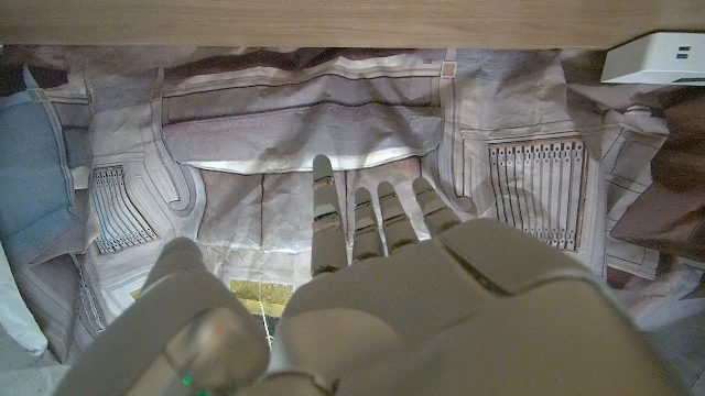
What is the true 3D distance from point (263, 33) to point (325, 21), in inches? roughly 4.8 inches
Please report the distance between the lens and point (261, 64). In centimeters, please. Approximately 47.6 centimeters.
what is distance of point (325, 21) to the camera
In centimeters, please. Approximately 36.1 centimeters.
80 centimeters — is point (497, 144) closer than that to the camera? Yep.
